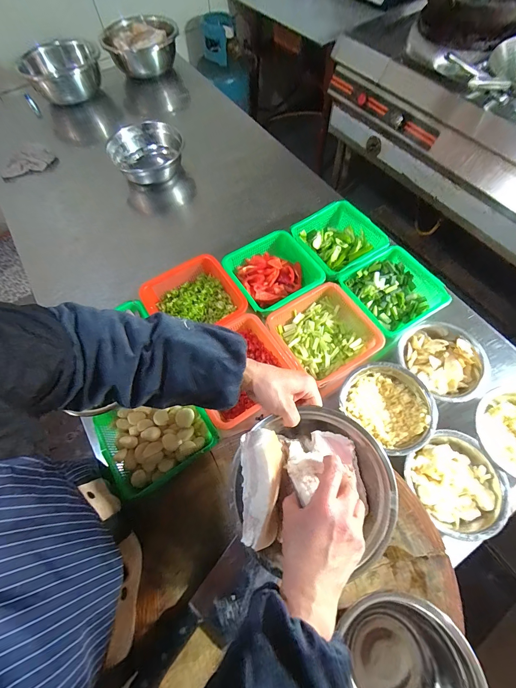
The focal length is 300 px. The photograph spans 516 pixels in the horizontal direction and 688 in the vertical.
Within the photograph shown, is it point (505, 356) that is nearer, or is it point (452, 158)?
point (505, 356)

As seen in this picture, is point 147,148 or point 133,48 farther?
point 133,48

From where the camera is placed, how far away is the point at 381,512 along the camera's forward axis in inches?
14.38

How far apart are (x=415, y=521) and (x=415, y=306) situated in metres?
0.40

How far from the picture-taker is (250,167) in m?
0.87

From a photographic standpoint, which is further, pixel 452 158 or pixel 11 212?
pixel 452 158

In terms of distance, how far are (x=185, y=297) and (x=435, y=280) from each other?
20.85 inches

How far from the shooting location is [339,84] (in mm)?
1414

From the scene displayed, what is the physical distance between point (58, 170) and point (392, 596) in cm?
123.6

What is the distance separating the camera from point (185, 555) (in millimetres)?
404

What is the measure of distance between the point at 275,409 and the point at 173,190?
74.0 cm

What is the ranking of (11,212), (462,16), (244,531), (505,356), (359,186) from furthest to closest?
(359,186)
(462,16)
(11,212)
(505,356)
(244,531)

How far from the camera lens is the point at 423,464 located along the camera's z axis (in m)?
0.48

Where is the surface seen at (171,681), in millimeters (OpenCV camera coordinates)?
(-103, 400, 351)

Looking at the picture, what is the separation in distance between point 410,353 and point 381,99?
3.998 ft

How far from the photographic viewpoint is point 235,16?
161.6 cm

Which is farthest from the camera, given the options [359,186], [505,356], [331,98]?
[359,186]

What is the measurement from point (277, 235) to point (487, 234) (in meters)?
1.01

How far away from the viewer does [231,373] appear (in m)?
0.35

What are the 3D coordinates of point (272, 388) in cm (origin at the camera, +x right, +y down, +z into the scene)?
(1.8, 5.5, 36.1)

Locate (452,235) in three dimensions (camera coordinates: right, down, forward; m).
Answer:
(0.988, -0.553, 1.505)

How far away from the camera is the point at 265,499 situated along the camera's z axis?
0.34m

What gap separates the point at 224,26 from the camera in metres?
1.58
